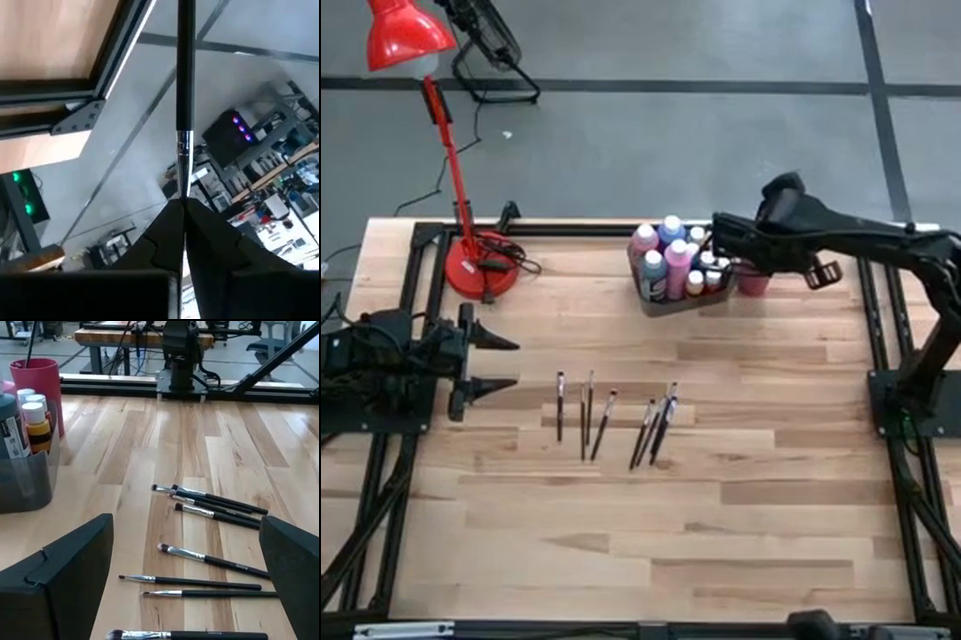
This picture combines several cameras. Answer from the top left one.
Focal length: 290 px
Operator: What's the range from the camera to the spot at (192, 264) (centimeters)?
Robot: 8.7
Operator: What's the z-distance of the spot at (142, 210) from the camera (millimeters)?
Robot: 5308
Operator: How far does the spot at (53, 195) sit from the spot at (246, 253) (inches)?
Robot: 117.9
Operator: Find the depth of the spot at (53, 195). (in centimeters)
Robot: 284.0
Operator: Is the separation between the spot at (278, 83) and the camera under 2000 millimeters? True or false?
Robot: false
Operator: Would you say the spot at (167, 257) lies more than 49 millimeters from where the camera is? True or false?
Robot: true
